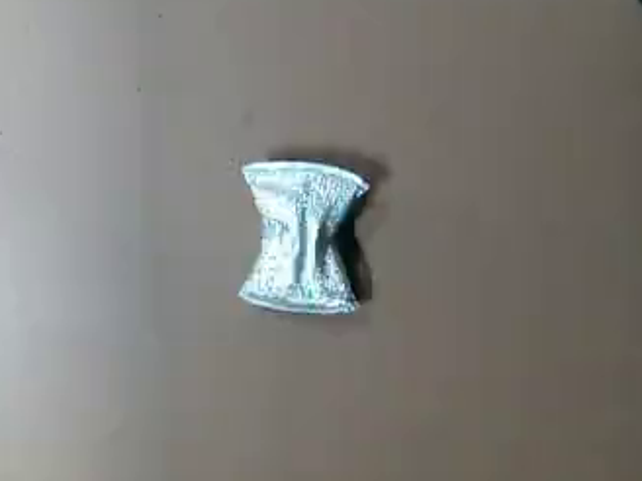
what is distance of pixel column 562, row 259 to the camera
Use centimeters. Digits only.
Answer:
59.4
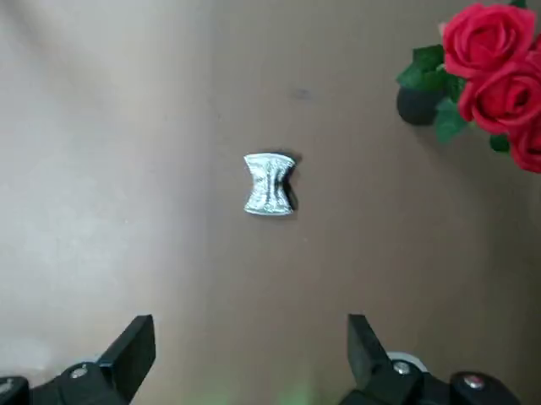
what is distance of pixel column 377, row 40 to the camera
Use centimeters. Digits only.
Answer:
60.4
